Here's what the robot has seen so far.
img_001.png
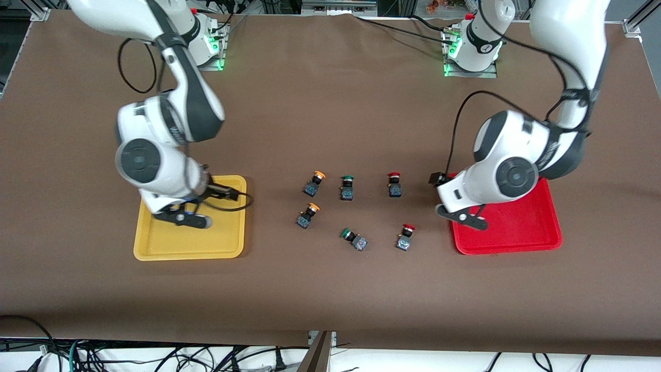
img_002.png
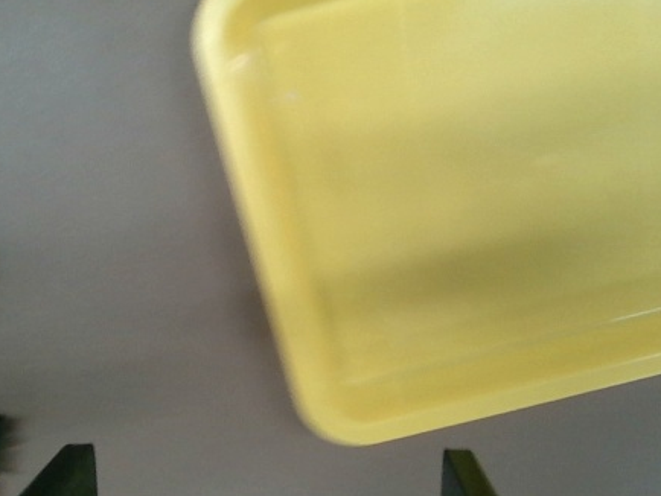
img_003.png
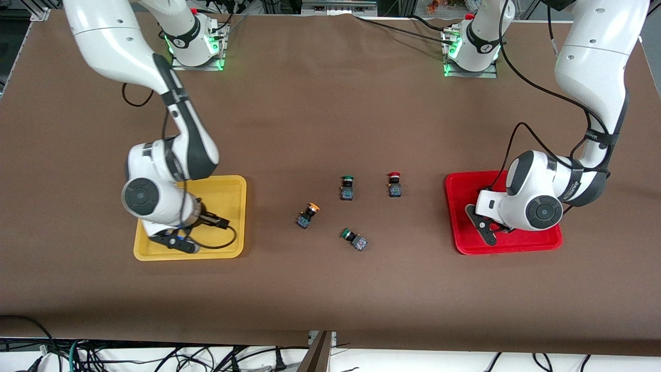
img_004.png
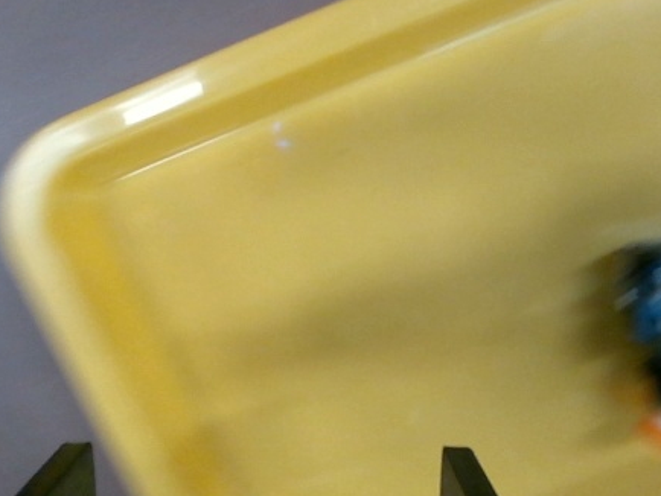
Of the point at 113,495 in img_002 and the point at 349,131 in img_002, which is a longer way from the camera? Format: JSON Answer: {"answer": "point at 113,495 in img_002"}
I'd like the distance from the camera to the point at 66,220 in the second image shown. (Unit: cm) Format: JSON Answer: {"answer_cm": 32.6}
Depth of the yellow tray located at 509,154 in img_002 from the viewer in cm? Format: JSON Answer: {"answer_cm": 33.2}
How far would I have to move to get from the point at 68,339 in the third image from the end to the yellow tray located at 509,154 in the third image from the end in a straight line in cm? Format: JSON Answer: {"answer_cm": 27.8}
